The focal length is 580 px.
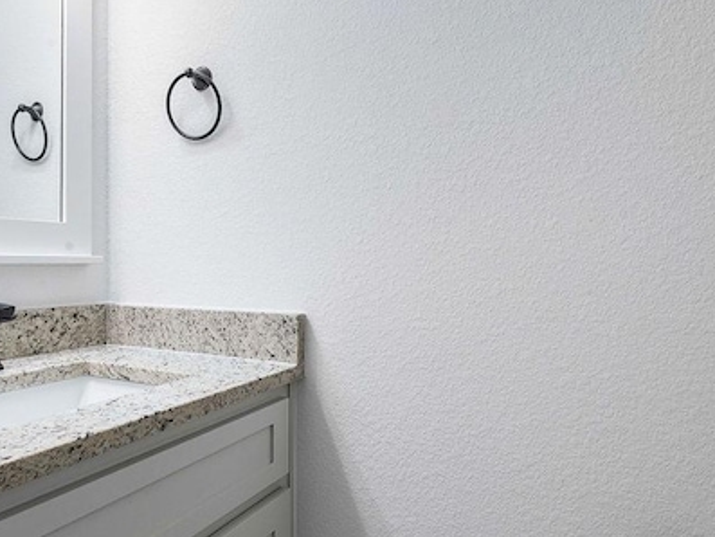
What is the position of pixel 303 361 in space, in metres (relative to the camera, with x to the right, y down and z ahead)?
(-0.12, 0.19, 1.20)

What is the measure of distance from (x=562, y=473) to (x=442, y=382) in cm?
25

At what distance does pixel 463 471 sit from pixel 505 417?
13 centimetres

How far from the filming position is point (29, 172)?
4.10 ft

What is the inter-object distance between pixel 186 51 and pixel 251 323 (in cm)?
65

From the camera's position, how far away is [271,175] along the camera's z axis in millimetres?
1230

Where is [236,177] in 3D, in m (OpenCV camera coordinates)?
(-0.27, -0.20, 1.26)

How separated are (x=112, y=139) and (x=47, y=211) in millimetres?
257

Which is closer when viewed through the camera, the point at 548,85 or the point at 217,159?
the point at 548,85

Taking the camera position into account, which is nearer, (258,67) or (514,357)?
(514,357)

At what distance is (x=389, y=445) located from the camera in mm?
1137

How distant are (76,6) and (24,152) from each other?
39 cm

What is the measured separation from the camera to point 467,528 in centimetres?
108

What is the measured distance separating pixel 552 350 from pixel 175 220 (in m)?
0.86

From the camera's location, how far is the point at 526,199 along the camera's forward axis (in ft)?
3.43

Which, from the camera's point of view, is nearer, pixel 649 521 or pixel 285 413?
pixel 649 521

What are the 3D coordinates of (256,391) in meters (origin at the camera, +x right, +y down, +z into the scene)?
(-0.19, 0.22, 1.03)

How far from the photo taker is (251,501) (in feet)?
3.45

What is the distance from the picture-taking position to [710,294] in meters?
0.95

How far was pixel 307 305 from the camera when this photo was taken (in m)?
1.20

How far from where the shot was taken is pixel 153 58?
1.36 meters
